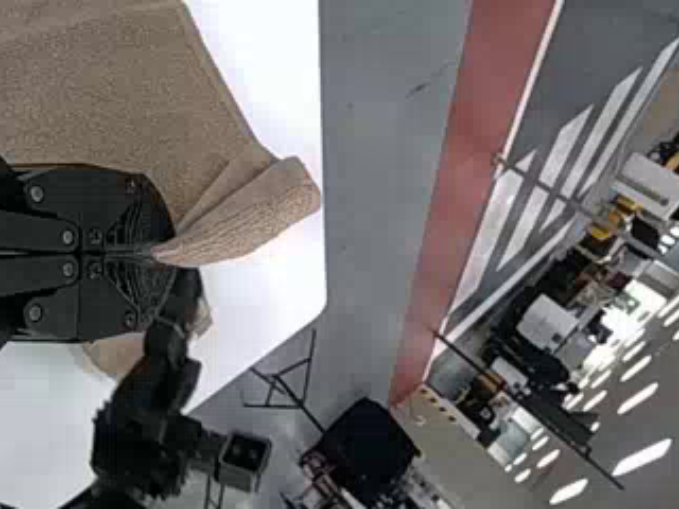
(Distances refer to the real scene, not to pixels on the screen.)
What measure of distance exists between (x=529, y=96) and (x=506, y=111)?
27.4cm

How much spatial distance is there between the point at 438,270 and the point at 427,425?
307.6 centimetres

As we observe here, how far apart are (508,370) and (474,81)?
23.147ft

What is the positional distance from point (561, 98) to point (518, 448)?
8061mm

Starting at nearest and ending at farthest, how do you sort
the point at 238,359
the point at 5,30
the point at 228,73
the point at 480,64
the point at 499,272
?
the point at 5,30 → the point at 228,73 → the point at 238,359 → the point at 480,64 → the point at 499,272

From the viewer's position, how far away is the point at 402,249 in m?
3.302

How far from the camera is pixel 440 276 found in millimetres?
4299

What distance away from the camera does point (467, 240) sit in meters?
4.217

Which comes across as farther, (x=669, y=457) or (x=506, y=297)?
(x=506, y=297)

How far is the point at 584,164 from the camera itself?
548.1cm

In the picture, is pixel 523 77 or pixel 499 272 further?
pixel 499 272

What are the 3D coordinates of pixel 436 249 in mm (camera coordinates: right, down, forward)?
(786, -44, 3774)

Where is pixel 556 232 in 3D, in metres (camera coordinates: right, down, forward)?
(3.226, -0.332, 6.870)

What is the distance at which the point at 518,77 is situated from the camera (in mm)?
2924

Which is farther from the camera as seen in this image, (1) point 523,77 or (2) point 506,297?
(2) point 506,297

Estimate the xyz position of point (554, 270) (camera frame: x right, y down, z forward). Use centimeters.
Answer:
(392.1, 28.9, 843.6)

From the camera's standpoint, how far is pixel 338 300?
10.180 feet

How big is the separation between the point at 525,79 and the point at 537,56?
0.153 m

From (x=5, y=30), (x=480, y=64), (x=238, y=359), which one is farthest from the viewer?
(x=480, y=64)

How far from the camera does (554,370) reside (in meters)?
7.593

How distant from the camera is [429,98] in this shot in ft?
7.797

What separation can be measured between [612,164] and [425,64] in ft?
18.213

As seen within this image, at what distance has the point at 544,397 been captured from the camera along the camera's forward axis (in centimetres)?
466.8
